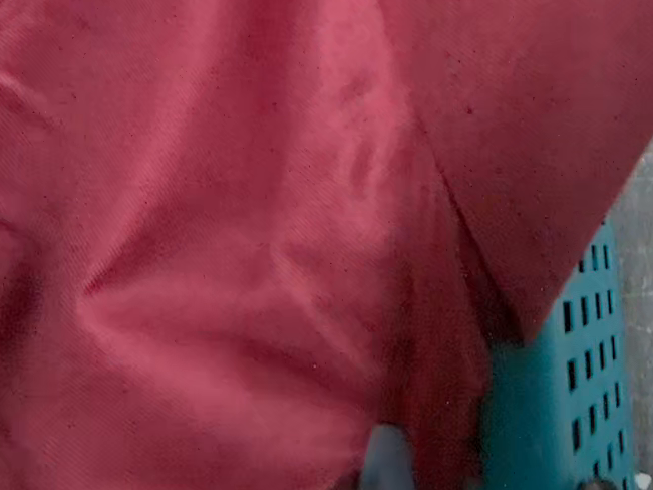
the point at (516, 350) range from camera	9.3 centimetres
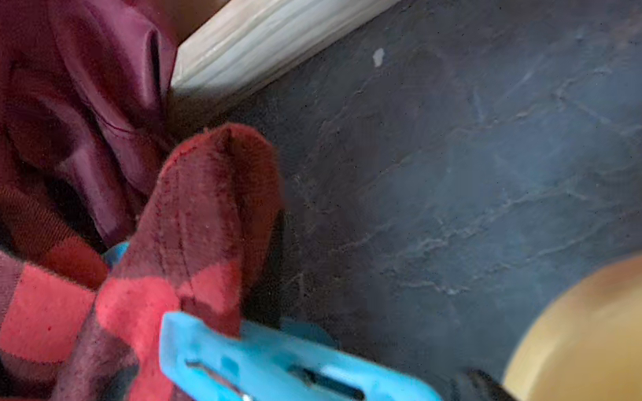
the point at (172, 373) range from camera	11.9 centimetres
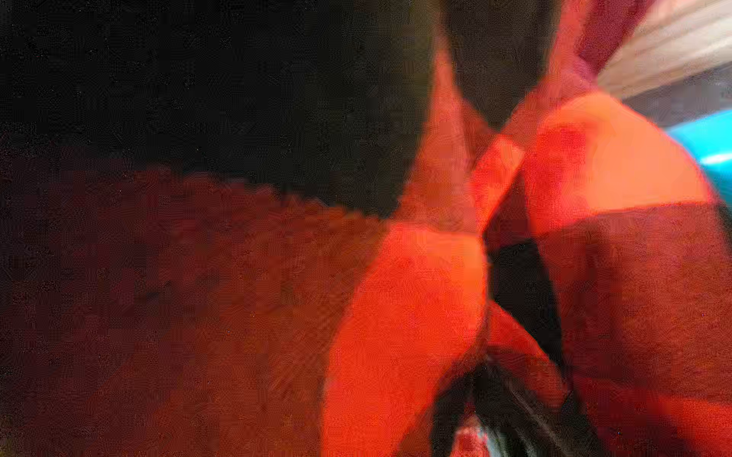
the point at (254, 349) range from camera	4.9 centimetres
